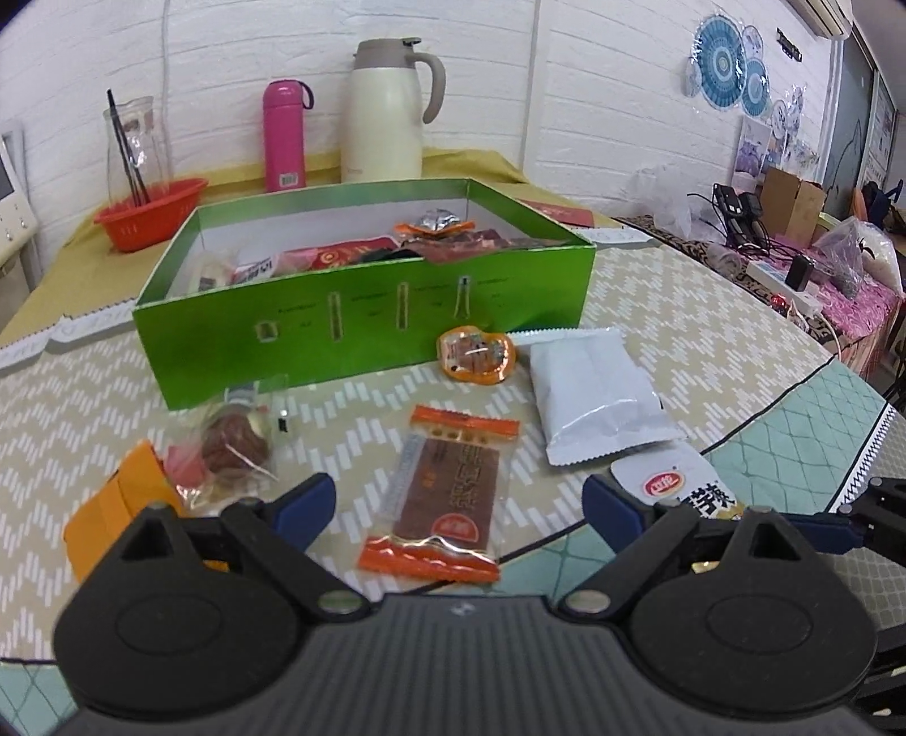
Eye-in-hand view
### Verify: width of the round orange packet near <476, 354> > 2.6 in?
no

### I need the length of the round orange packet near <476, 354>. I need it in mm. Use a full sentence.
The actual length of the round orange packet near <476, 354> is close to 48 mm.

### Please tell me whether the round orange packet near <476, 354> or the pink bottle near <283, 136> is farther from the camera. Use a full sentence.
As for the round orange packet near <476, 354> and the pink bottle near <283, 136>, the farther away is the pink bottle.

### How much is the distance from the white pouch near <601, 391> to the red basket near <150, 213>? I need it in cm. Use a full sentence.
The Euclidean distance from the white pouch near <601, 391> to the red basket near <150, 213> measures 55 cm.

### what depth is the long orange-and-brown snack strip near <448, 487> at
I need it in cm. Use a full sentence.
From the lens, the long orange-and-brown snack strip near <448, 487> is about 18 cm away.

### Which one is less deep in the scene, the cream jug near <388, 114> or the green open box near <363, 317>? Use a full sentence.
Of the cream jug near <388, 114> and the green open box near <363, 317>, the one in front from the camera's view is the green open box.

